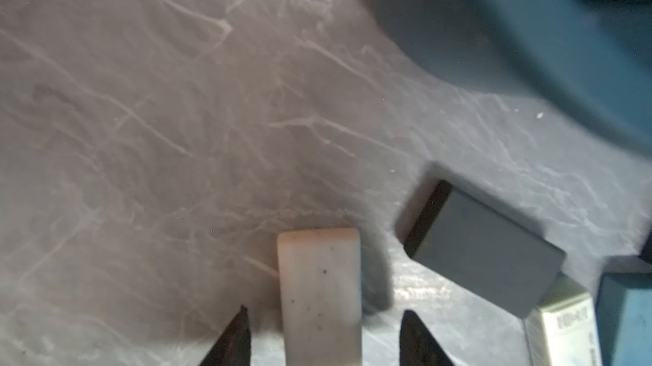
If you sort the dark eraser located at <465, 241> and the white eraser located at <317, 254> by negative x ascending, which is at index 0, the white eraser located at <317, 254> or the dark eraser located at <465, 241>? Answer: the dark eraser
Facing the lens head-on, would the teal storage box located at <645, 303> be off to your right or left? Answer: left
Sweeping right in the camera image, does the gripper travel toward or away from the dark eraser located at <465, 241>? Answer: toward
